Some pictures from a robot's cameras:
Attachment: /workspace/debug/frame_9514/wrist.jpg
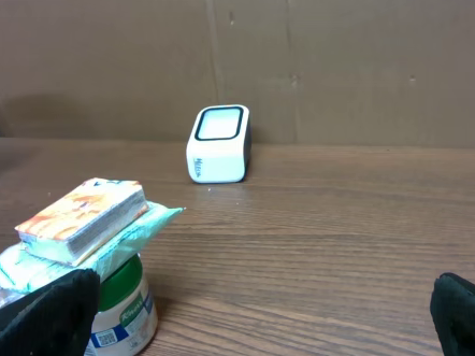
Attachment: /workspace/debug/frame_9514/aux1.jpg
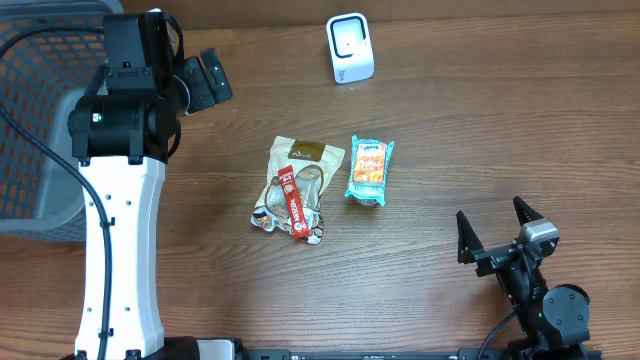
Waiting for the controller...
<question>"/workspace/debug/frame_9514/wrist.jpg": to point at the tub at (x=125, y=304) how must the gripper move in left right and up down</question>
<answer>4.3 inches to the left and 5.4 inches down in the gripper frame.</answer>
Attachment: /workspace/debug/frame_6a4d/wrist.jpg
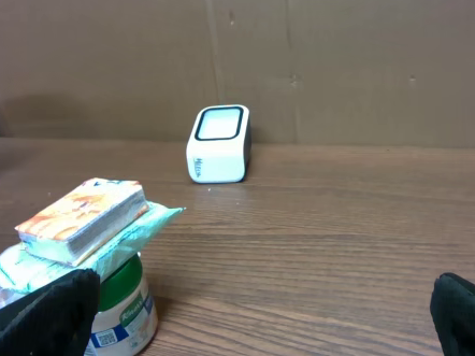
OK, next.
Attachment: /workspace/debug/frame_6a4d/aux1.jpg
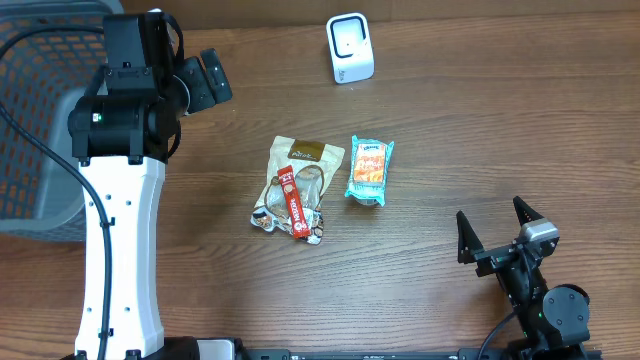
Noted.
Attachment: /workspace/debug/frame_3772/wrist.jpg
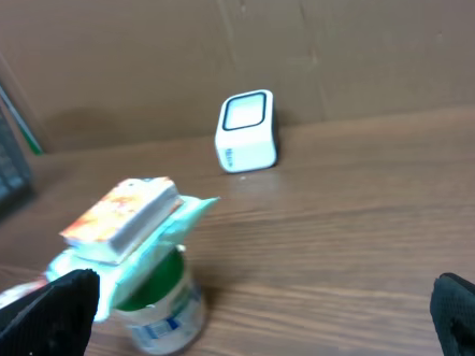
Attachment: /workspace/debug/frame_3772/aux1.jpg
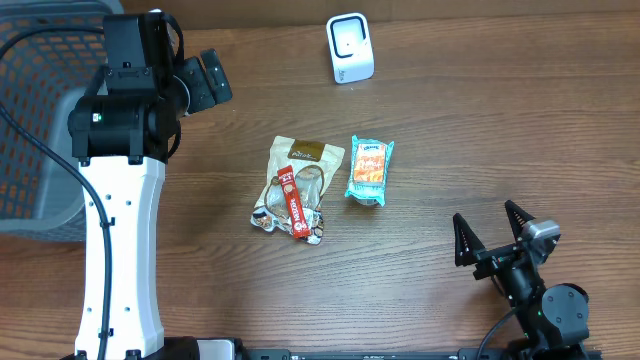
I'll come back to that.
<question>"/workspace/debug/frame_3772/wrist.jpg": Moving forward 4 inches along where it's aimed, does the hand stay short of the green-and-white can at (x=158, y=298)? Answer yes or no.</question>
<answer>yes</answer>
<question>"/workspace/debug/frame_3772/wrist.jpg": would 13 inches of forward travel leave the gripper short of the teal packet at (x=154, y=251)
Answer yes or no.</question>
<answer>no</answer>
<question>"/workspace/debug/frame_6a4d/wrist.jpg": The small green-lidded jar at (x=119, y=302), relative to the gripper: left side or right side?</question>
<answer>Hmm, left.</answer>
